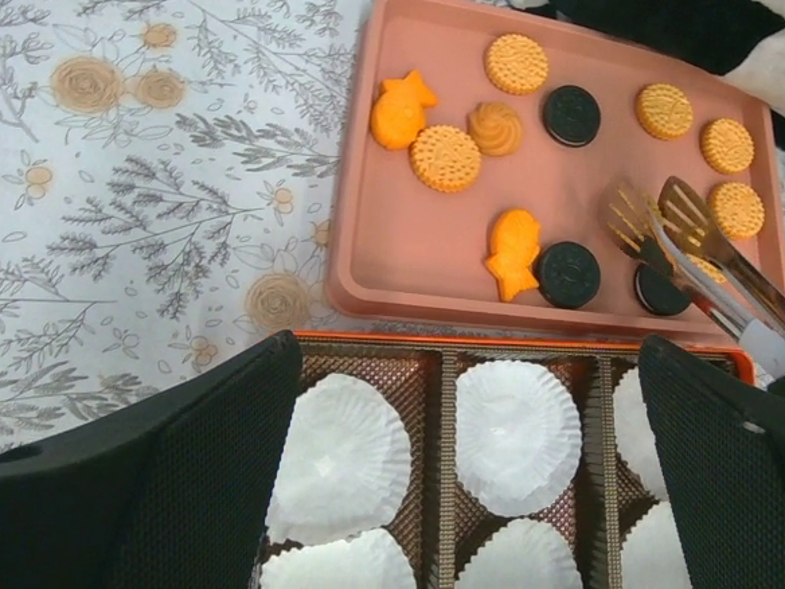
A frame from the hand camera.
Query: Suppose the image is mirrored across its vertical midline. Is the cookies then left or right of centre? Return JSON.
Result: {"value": "left"}
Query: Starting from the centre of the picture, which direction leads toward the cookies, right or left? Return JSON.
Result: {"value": "right"}
